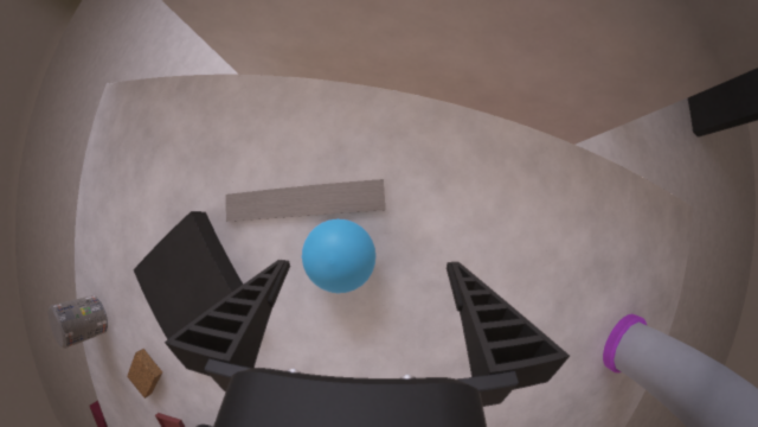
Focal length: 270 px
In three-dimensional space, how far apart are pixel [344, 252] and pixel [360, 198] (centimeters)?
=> About 7.5 cm.
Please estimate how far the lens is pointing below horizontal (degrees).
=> About 88 deg.
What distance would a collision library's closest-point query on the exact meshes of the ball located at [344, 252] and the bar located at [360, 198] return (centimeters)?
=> About 1.5 cm.
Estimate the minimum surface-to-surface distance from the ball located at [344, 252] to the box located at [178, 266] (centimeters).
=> About 8.9 cm.
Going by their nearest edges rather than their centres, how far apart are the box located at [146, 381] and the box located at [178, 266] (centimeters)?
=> About 10.2 cm.
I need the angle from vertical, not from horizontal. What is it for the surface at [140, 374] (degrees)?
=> About 90 deg.
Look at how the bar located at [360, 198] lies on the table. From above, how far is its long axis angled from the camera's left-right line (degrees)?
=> About 4 deg.
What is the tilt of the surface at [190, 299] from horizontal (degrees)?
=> About 0 deg.
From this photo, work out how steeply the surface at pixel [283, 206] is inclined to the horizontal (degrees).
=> About 0 deg.
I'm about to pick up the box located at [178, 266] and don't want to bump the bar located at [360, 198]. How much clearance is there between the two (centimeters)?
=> About 2.3 cm.
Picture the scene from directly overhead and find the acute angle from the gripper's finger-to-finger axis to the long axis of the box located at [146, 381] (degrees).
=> About 49 deg.
